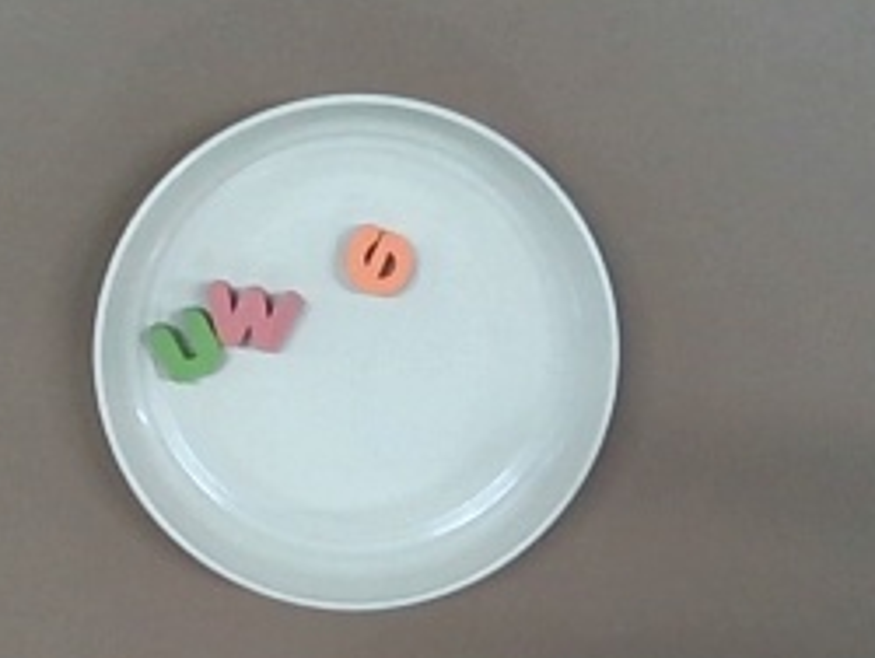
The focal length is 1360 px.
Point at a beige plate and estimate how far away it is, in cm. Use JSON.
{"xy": [386, 502], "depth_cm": 55.1}
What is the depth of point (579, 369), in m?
0.523
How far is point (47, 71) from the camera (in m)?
0.500
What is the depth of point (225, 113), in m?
0.506
